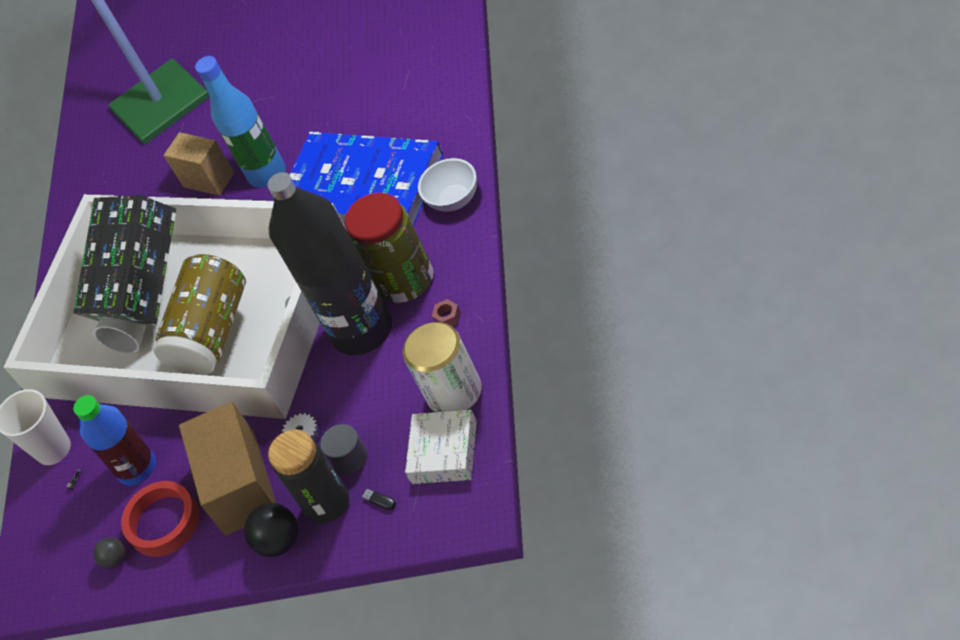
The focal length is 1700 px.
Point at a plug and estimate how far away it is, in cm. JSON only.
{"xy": [379, 499], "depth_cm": 210.8}
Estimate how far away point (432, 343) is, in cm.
209.9
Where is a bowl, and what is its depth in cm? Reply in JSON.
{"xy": [448, 184], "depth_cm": 238.8}
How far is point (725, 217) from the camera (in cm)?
338.5
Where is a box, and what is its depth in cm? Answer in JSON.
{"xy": [199, 163], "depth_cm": 244.5}
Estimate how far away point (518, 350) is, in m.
3.331
